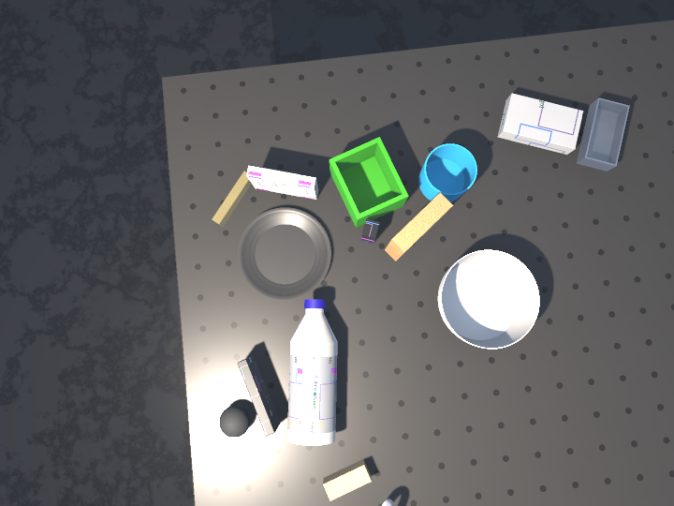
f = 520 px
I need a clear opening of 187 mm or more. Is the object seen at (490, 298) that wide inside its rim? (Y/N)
N.
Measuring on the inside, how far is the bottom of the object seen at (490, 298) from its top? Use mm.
57 mm.
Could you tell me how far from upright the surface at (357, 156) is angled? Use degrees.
1°.
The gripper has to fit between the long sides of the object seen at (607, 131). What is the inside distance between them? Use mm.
43 mm.
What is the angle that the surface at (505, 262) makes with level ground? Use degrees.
81°.
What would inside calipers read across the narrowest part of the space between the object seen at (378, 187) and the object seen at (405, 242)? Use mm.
28 mm.
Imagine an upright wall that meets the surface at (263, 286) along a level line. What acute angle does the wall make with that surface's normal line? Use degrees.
22°.
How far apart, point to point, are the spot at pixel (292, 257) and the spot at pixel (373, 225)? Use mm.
135 mm.
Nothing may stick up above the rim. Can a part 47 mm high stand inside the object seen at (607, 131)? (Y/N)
N.
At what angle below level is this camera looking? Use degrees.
83°.
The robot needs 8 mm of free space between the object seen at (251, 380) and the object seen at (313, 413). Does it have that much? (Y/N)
Y.
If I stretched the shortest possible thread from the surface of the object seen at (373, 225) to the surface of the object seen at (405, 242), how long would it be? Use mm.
19 mm.
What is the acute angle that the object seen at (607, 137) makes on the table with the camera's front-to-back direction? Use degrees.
20°.
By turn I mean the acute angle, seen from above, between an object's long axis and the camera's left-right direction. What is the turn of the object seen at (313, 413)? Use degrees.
89°.
